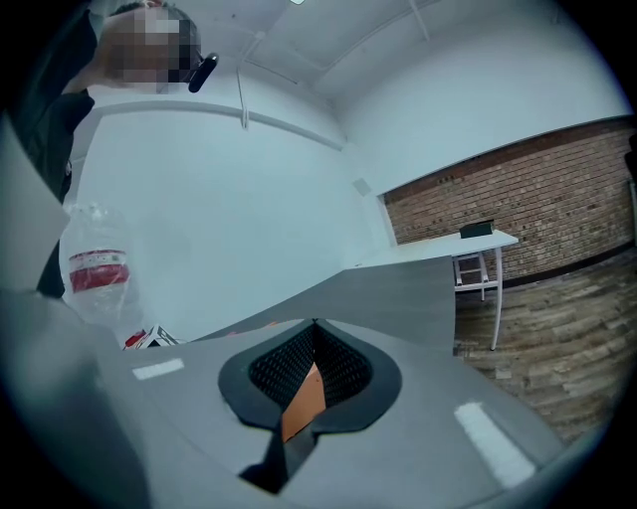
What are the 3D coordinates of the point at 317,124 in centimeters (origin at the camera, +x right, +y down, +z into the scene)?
(-2.4, -123.5, 128.1)

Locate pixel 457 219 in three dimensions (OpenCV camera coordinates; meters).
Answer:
(1.364, -0.272, 1.171)

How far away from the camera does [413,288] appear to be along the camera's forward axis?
0.480 m

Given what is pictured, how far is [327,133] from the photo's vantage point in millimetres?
1374

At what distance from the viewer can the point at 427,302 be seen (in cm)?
36.4

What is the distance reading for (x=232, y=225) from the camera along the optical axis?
2.278 ft

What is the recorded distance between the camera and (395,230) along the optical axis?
165.2cm

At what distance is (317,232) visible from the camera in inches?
41.90

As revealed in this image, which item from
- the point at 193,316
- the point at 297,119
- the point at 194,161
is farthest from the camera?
the point at 297,119

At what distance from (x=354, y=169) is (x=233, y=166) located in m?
1.285

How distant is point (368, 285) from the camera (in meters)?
0.672

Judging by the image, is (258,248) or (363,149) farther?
(363,149)

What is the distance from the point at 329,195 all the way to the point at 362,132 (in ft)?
3.332

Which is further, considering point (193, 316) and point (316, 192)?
point (316, 192)

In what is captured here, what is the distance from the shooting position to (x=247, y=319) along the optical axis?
635 millimetres

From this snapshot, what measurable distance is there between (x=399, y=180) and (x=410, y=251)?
31.07 inches

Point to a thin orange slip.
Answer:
(302,400)

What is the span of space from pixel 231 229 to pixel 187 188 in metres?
0.304
